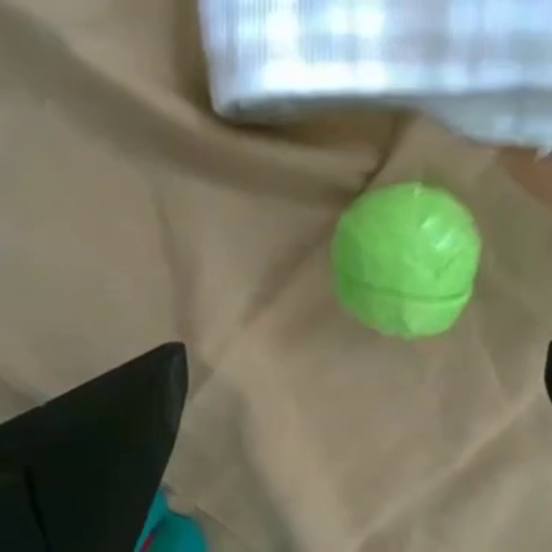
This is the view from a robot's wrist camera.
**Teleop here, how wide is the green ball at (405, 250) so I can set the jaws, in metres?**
0.047 m, roughly.

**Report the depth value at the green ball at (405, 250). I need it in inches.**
The camera is 6.0 in from the green ball at (405, 250).

